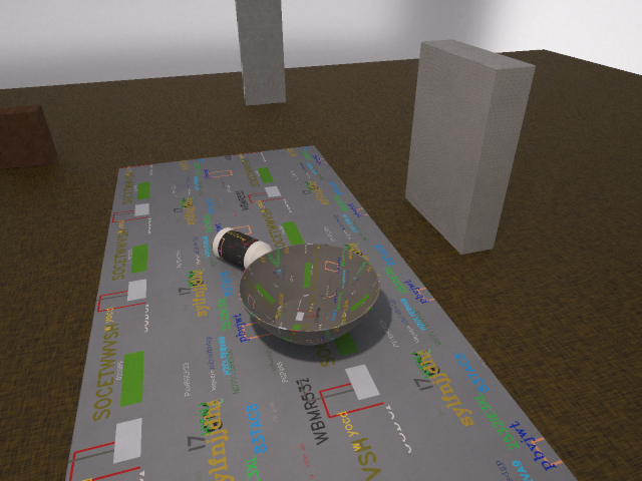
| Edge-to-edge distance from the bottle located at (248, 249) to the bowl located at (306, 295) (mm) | 29 mm |
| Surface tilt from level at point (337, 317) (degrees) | 0° |
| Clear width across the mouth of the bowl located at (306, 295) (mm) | 223 mm |
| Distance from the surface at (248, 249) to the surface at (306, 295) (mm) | 144 mm |
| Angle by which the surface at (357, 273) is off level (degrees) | 61° |
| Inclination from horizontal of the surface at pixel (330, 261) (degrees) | 61° |
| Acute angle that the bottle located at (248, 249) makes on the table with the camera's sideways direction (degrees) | 36° |
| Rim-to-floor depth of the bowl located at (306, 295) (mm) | 79 mm |
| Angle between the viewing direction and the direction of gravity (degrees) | 57° |
